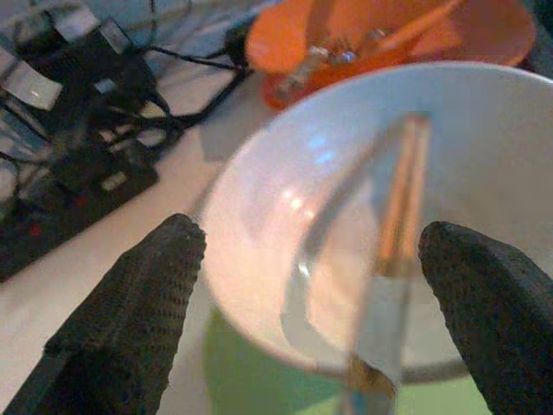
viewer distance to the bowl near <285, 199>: 19.1 cm
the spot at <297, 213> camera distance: 19.3 cm
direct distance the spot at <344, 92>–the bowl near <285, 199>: 6.8 cm
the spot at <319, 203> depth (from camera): 19.7 cm
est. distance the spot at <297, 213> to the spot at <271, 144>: 4.0 cm
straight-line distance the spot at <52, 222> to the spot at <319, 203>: 28.9 cm
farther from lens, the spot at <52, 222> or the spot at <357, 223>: the spot at <52, 222>
